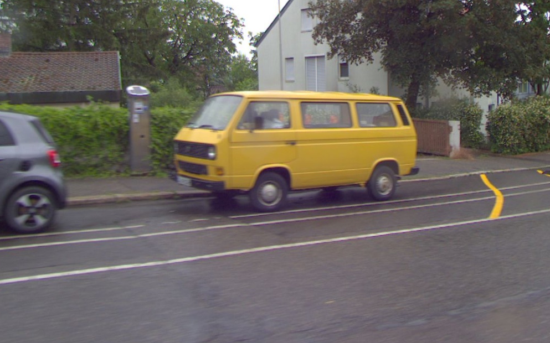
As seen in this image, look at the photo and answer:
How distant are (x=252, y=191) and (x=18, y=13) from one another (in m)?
34.2

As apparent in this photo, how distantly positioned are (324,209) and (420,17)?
515 inches

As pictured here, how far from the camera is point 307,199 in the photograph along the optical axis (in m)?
9.40

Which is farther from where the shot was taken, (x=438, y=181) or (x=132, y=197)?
(x=438, y=181)

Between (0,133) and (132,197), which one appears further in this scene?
(132,197)

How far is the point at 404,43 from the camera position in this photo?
22.3 metres

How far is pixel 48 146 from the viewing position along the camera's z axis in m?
7.12

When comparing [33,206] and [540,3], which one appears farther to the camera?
[540,3]

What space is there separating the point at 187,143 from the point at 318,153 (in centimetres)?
220

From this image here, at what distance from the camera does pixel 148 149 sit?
11672 millimetres

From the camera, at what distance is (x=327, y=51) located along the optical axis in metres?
25.0

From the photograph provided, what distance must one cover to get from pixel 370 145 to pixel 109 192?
4.61 meters

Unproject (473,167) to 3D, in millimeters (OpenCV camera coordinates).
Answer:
(5390, -110, 14814)

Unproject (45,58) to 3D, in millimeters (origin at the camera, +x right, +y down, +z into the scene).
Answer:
(-9882, -4657, 23161)

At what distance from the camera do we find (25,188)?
276 inches

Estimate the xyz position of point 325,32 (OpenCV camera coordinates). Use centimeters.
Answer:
(238, -631, 2526)

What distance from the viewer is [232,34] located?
2177 inches

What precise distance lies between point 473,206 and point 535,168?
24.0 feet

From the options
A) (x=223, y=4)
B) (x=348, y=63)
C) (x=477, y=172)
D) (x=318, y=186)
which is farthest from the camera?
(x=223, y=4)

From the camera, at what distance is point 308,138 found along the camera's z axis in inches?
357

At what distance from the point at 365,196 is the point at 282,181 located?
6.79ft

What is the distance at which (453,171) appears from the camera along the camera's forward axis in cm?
1419

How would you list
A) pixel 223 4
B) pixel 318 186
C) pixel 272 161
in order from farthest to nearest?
pixel 223 4
pixel 318 186
pixel 272 161
